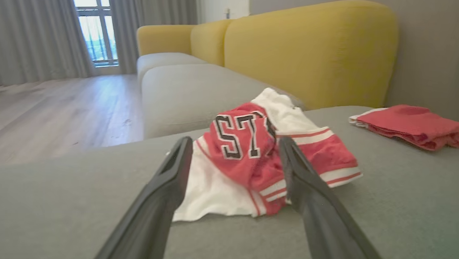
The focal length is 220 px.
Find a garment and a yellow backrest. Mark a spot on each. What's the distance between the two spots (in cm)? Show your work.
Garment: at (237, 183), depth ≈ 26.6 cm
Yellow backrest: at (316, 50), depth ≈ 78.2 cm
Offset across the image ≈ 45.0 cm
Depth offset = 78.2 - 26.6 = 51.6 cm
Straight-line distance = sqrt(offset across the image^2 + depth offset^2) = sqrt(45.0^2 + 51.6^2) = 68.5 cm
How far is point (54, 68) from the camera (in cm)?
301.9
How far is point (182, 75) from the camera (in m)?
1.121
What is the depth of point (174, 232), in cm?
22.0
